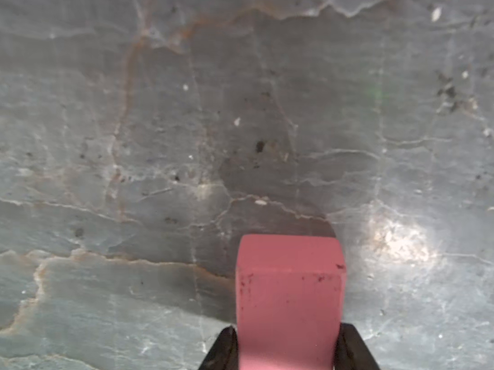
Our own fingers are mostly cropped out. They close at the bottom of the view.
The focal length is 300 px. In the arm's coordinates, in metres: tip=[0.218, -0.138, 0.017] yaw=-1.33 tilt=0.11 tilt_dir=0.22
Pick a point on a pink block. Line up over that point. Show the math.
Pink block: pixel (289, 269)
Going straight down, the gripper lands at: (287, 349)
Error right in the picture ≈ 0.000 m
Error up in the picture ≈ 0.034 m
Picture right, in the arm's axes = (cos(yaw), sin(yaw)) = (cos(-1.33), sin(-1.33)) = (0.238, -0.971)
Picture up, in the arm's axes = (-sin(yaw), cos(yaw)) = (0.971, 0.238)
Move = error right × picture right + error up × picture up = 0.000 × (0.238, -0.971) + 0.034 × (0.971, 0.238) = (0.033, 0.008) m
Target = tip + move = (0.218, -0.138) + (0.033, 0.008) = (0.251, -0.130) m
Length of the move = √(0.033² + 0.008²) = 0.034 m
Lined up already (within 0.02 m)? 0.034 ≥ 0.02, so no
